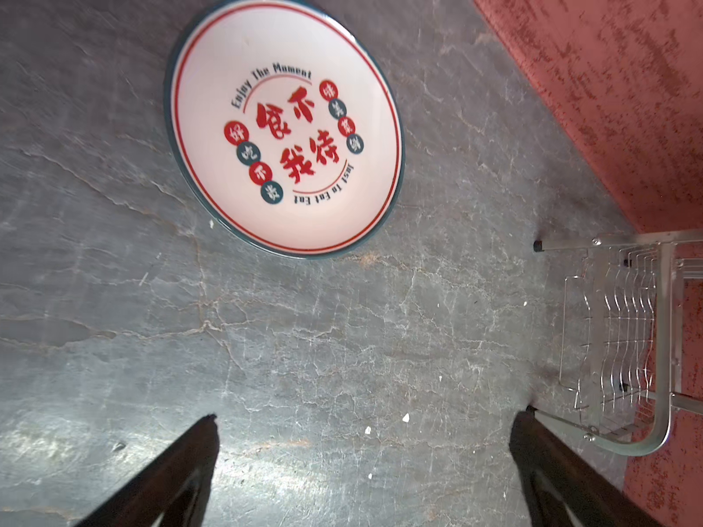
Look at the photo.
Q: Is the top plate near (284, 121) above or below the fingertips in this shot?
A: Above
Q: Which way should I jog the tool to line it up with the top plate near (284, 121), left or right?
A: Left
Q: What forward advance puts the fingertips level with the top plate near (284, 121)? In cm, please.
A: About 21.5 cm
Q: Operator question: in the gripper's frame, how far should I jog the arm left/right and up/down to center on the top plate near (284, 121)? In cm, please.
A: Left by 6.9 cm, up by 7.3 cm
